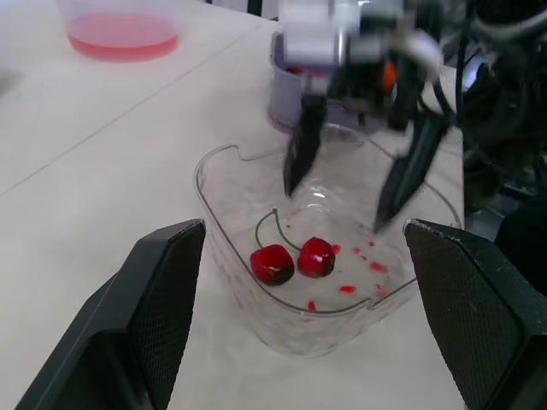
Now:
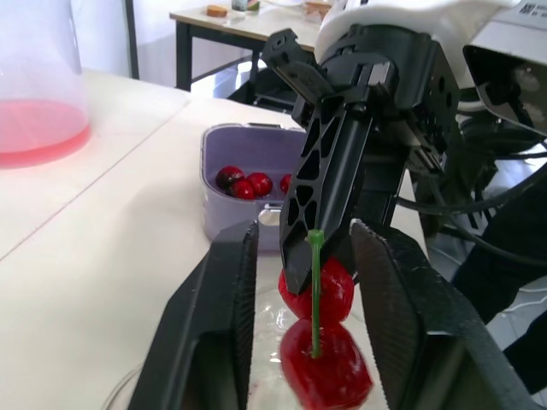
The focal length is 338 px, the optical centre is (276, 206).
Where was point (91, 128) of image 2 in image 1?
[178, 38]
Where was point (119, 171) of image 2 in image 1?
[201, 70]
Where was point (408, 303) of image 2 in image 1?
on the gripper
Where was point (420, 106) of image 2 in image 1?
moved
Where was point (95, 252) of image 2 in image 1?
[184, 118]
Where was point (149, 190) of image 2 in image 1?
[225, 85]
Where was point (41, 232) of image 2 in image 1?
[145, 103]
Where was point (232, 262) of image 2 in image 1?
on the gripper
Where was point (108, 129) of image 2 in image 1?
[192, 40]
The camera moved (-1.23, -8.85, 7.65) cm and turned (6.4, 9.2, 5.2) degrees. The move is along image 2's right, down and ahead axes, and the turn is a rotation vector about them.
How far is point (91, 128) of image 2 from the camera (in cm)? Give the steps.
Match in image 1: (178, 38)
Lens distortion: small
Corrected for the turn = (178, 38) rotated by (-6.4, -9.2, -5.2) degrees = (108, 86)
Disparity in y = 86 - 128 = -42 px
Pixels from centre = 86 - 206 = -120 px
Depth = (focal length * move down - pixels from centre * move ahead) / disparity = (338 * (-8.85) - (-120) * 7.65) / (-42) = (-2991.3 - (-918)) / (-42) = -2073.3 / (-42) = 49.4 cm
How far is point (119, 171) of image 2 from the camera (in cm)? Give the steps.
Match in image 1: (201, 70)
Lens distortion: small
Corrected for the turn = (201, 70) rotated by (-6.4, -9.2, -5.2) degrees = (135, 116)
Disparity in y = 116 - 171 = -55 px
Pixels from centre = 116 - 206 = -90 px
Depth = (focal length * move down - pixels from centre * move ahead) / disparity = (338 * (-8.85) - (-90) * 7.65) / (-55) = (-2991.3 - (-688.5)) / (-55) = -2302.8 / (-55) = 41.9 cm
